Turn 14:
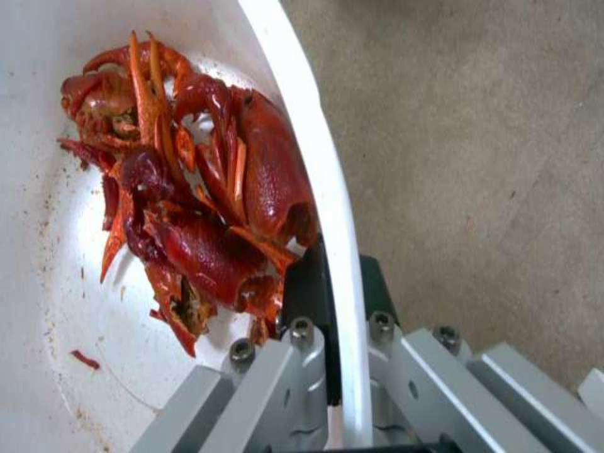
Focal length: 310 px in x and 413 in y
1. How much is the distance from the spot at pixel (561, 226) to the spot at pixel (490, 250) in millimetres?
124
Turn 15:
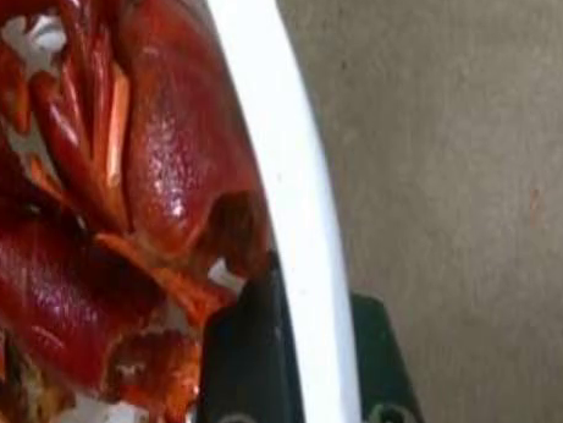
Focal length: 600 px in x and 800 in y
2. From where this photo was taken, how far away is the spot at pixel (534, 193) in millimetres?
695
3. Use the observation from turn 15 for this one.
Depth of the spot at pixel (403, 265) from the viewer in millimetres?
750
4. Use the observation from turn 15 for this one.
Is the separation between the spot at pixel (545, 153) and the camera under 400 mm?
no
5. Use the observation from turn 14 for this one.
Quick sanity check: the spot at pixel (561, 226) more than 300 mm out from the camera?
yes
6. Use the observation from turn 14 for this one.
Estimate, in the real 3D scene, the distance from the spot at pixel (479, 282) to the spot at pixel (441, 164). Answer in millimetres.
207
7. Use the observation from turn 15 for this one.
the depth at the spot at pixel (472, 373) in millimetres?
736
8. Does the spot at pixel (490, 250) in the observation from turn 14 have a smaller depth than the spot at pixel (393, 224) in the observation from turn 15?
yes
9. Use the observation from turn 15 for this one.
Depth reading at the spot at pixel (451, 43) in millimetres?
712
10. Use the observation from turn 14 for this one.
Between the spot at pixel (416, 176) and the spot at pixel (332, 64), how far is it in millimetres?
281
